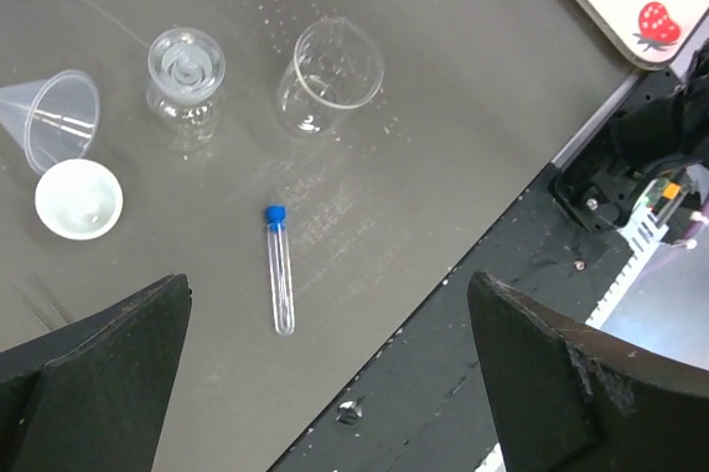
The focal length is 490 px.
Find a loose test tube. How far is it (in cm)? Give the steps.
Location: (279, 273)
Endpoints: (274, 204), (285, 334)
Apparent span = √((285 - 274)² + (334 - 204)²) = 130 px
Actual span ≈ 8.9 cm
Distance from the camera = focal length × actual span / apparent span = 490 × 8.9 / 130 = 33.5 cm
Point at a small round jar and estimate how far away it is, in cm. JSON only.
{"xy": [186, 66], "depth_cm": 24.9}
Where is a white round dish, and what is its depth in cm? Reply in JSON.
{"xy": [78, 200], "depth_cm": 28.0}
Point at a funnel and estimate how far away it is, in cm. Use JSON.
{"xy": [51, 112], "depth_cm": 29.1}
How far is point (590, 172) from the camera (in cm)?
41.8
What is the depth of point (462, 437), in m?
0.356
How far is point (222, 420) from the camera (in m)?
0.312
